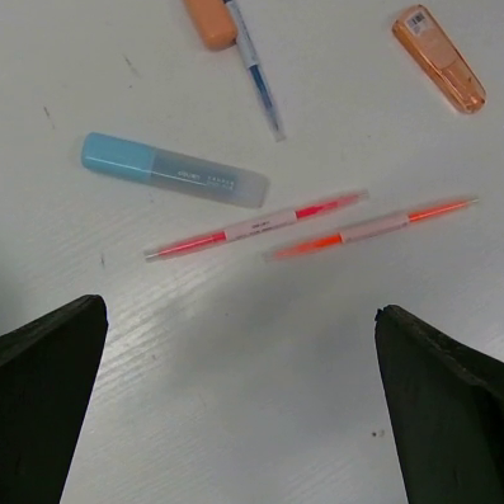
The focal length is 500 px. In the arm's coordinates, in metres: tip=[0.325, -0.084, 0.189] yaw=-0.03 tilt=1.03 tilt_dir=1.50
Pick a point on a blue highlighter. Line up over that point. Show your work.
Blue highlighter: at (128, 160)
Going straight down, the gripper lands at: (228, 321)
Offset right in the picture ≈ -0.065 m
Offset up in the picture ≈ 0.098 m
Picture right, in the arm's axes = (cos(yaw), sin(yaw)) = (cos(-0.03), sin(-0.03)) = (1.000, -0.030)
Picture up, in the arm's axes = (-sin(yaw), cos(yaw)) = (0.030, 1.000)
Move = offset right × picture right + offset up × picture up = -0.065 × (1.000, -0.030) + 0.098 × (0.030, 1.000) = (-0.062, 0.100) m
Target = tip + move = (0.325, -0.084) + (-0.062, 0.100) = (0.263, 0.016) m
Distance to move = √((-0.062)² + 0.100²) = 0.118 m
Lined up before moving (within 0.02 m)? 0.118 ≥ 0.02, so no
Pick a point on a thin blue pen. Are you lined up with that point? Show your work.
Thin blue pen: at (245, 42)
Going straight down, the gripper lands at: (228, 321)
Offset right in the picture ≈ 0.007 m
Offset up in the picture ≈ 0.187 m
Picture right, in the arm's axes = (cos(yaw), sin(yaw)) = (cos(-0.03), sin(-0.03)) = (1.000, -0.030)
Picture up, in the arm's axes = (-sin(yaw), cos(yaw)) = (0.030, 1.000)
Move = offset right × picture right + offset up × picture up = 0.007 × (1.000, -0.030) + 0.187 × (0.030, 1.000) = (0.013, 0.187) m
Target = tip + move = (0.325, -0.084) + (0.013, 0.187) = (0.338, 0.103) m
Distance to move = √(0.013² + 0.187²) = 0.187 m
Lined up (within 0.02 m)? 0.187 ≥ 0.02, so no
